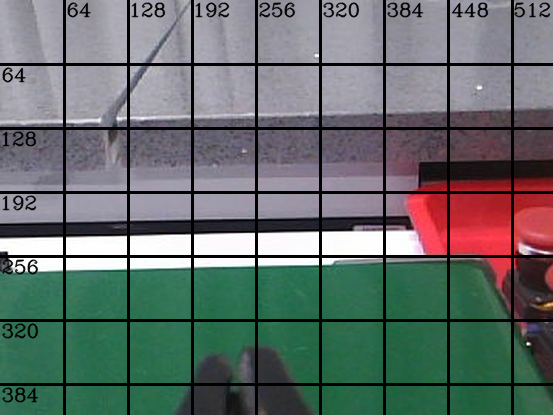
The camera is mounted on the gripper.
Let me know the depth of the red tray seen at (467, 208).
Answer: 55.5 cm
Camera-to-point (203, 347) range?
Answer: 32.5 cm
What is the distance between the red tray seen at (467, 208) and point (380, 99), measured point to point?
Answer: 10.0 cm
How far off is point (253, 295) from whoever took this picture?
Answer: 36.2 cm
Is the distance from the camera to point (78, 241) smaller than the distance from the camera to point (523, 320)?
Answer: no
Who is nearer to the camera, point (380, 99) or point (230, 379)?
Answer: point (230, 379)
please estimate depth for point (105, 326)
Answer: 34.0 cm
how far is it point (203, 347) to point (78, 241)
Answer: 27.2 cm
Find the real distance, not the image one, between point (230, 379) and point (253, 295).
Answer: 26.1 cm
